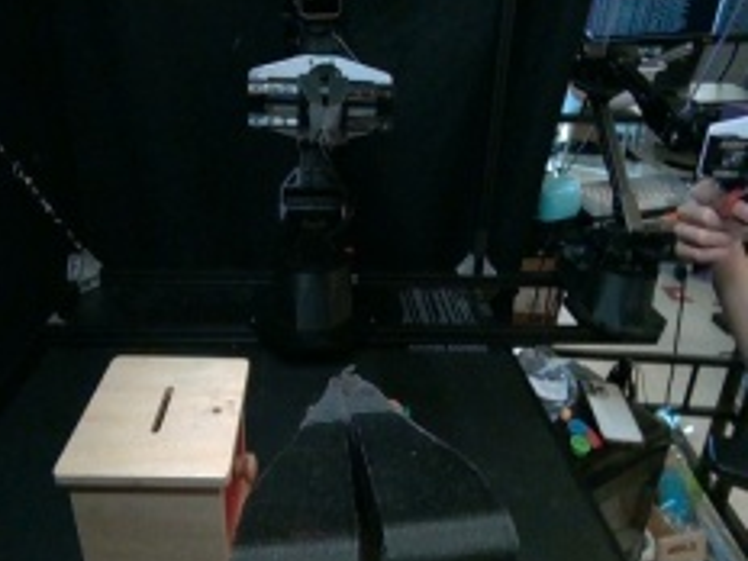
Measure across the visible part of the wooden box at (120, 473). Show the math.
Actual span ≈ 14.2 cm
Endpoints: (56, 471), (230, 478)
Apparent span = √((230 - 56)² + (478 - 471)²) = 174 px
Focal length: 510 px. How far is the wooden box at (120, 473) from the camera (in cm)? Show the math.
Depth = focal length · actual span / apparent span = 510 · 14.2 / 174 = 41.6 cm
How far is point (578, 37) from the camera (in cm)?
77.6
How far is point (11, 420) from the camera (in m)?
0.62
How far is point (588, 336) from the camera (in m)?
0.80
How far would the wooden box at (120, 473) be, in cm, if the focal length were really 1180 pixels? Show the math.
Depth = focal length · actual span / apparent span = 1180 · 14.2 / 174 = 96.3 cm
